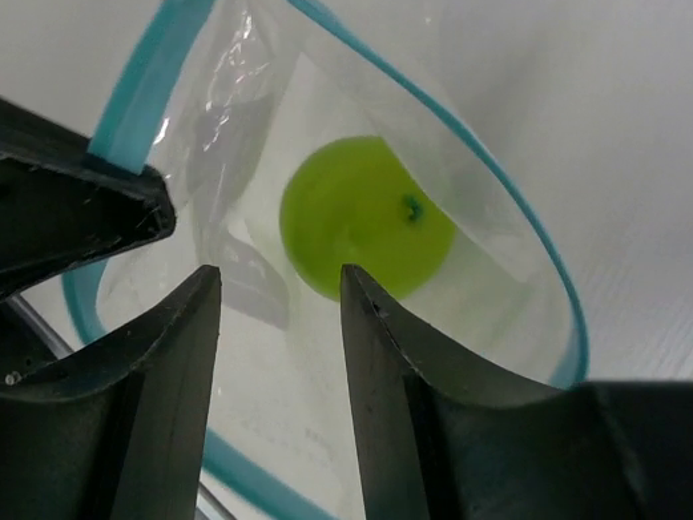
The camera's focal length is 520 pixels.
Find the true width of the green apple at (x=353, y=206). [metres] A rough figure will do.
Around 0.07 metres
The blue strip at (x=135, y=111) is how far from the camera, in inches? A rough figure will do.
Around 4 inches
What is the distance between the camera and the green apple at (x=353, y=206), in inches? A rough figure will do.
Around 10 inches
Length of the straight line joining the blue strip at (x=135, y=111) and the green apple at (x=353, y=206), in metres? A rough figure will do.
Around 0.16 metres
